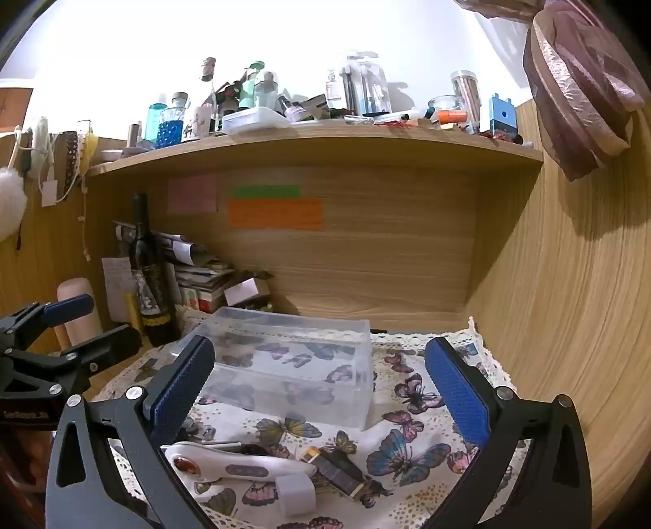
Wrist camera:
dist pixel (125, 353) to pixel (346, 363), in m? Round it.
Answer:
The vector from pixel (125, 353) to pixel (346, 363) has a length of 0.35 m.
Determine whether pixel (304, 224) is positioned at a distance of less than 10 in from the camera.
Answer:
nope
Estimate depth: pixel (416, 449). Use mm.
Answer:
Seen from the camera, pixel (416, 449) lies at a depth of 218 mm.
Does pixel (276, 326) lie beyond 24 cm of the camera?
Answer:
yep
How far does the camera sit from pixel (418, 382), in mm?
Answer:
The range from the camera to pixel (418, 382) is 337 mm.
